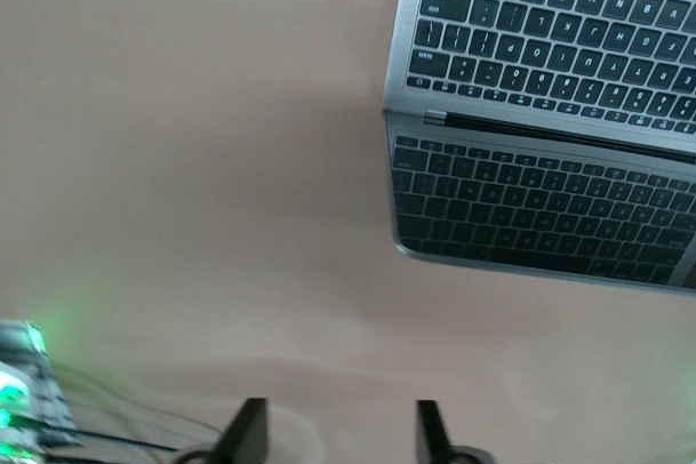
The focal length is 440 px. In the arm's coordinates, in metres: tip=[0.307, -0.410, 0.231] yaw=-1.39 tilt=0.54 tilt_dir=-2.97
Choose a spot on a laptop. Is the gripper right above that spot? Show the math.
Laptop: at (557, 114)
Going straight down, the gripper lands at: (355, 159)
Offset right in the image ≈ 0.153 m
Offset up in the image ≈ 0.034 m
Image right, in the arm's axes = (cos(yaw), sin(yaw)) = (cos(-1.39), sin(-1.39)) = (0.180, -0.984)
Image up, in the arm's axes = (-sin(yaw), cos(yaw)) = (0.984, 0.180)
Move = offset right × image right + offset up × image up = 0.153 × (0.180, -0.984) + 0.034 × (0.984, 0.180) = (0.061, -0.144) m
Target = tip + move = (0.307, -0.410) + (0.061, -0.144) = (0.368, -0.554) m
Distance to move = √(0.061² + (-0.144)²) = 0.156 m
Lined up (within 0.02 m)? 0.156 ≥ 0.02, so no
